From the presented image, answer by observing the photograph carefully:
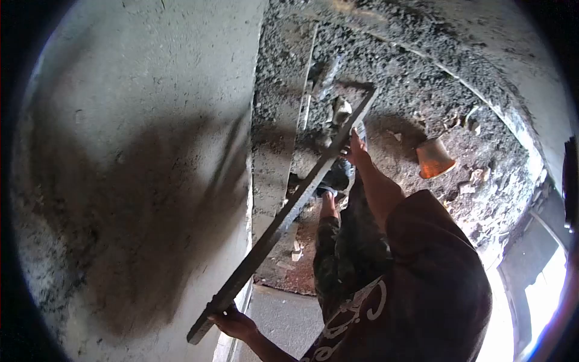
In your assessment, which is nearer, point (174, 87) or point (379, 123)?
point (174, 87)

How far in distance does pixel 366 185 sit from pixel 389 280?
0.271 m

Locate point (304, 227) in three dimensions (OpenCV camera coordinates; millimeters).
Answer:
(84, 358, 1509)

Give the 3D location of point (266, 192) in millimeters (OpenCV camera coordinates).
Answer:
(-192, 61, 1276)

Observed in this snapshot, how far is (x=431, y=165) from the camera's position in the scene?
792mm

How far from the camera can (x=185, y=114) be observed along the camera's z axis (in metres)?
0.313

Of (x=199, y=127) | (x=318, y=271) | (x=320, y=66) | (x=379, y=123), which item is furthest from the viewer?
(x=379, y=123)

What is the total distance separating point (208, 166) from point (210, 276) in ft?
1.522

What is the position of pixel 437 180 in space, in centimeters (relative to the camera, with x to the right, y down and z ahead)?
(101.2, -2.3, 102.3)

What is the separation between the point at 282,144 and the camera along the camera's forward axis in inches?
38.67

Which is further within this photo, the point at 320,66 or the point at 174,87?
the point at 320,66

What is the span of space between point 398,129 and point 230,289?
3.535 ft

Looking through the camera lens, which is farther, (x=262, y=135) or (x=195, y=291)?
(x=262, y=135)

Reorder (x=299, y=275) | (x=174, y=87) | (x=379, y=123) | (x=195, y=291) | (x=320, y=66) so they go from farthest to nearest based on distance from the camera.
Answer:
(x=299, y=275), (x=379, y=123), (x=320, y=66), (x=195, y=291), (x=174, y=87)

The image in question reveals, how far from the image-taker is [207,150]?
469 millimetres

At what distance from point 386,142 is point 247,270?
0.987 m

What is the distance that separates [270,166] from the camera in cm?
111.0

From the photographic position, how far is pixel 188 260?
45.3cm

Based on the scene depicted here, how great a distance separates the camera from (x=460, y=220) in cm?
117.9

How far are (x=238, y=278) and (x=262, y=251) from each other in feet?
0.306

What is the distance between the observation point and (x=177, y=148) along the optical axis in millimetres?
328

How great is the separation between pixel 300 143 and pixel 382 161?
1.720 ft

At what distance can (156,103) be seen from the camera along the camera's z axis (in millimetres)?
223
